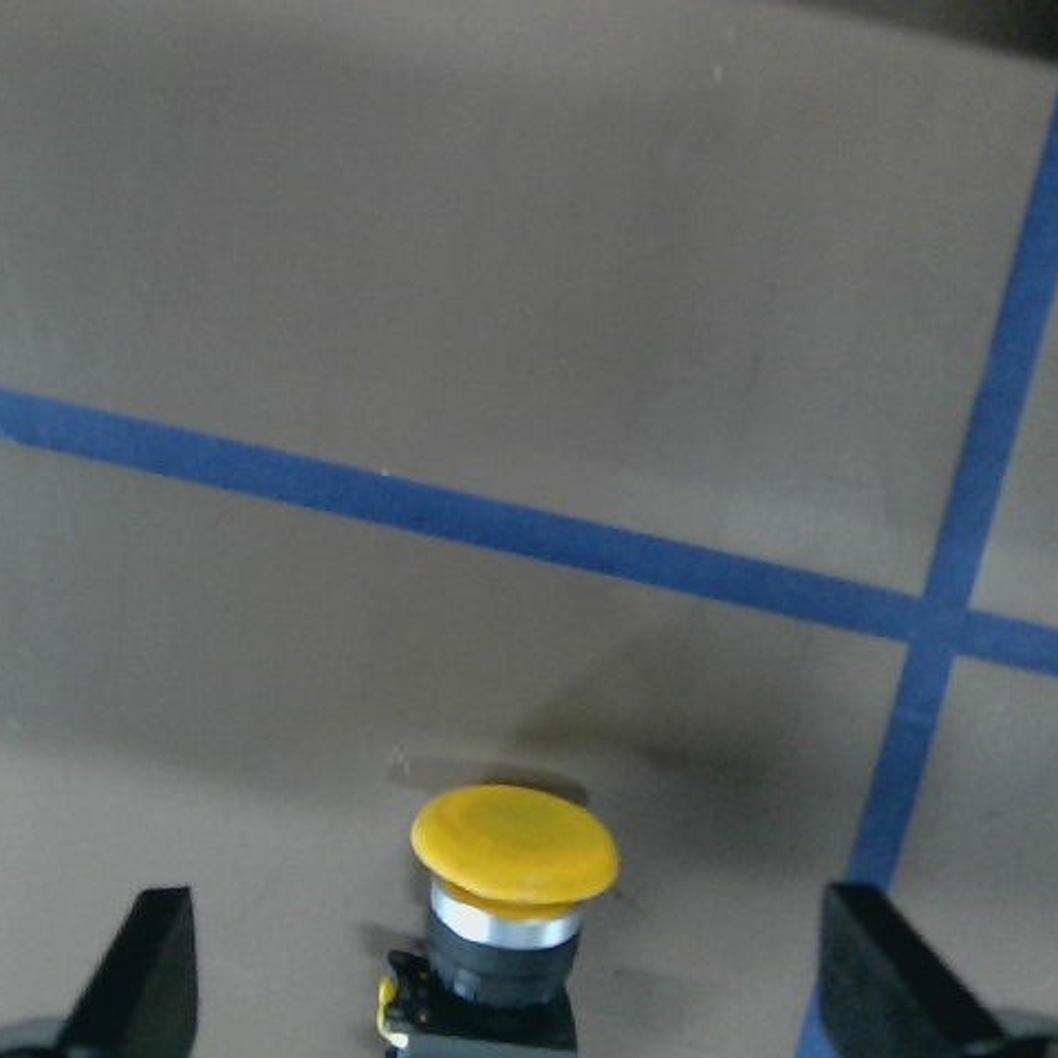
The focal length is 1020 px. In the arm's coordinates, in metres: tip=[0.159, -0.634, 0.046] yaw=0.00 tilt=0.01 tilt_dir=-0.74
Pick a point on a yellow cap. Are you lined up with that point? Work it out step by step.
Yellow cap: at (503, 843)
Spot straight below the gripper: (502, 845)
Gap right in the image ≈ 0.000 m
Gap up in the image ≈ -0.001 m
Image right, in the arm's axes = (cos(yaw), sin(yaw)) = (cos(0.00), sin(0.00)) = (1.000, 0.000)
Image up, in the arm's axes = (-sin(yaw), cos(yaw)) = (0.000, 1.000)
Move = gap right × image right + gap up × image up = 0.000 × (1.000, 0.000) + (-0.001) × (0.000, 1.000) = (0.000, -0.001) m
Target = tip + move = (0.159, -0.634) + (0.000, -0.001) = (0.159, -0.635) m
Length of the move = √(0.000² + (-0.001)²) = 0.001 m
Lined up (within 0.02 m)? 0.001 < 0.02, so yes
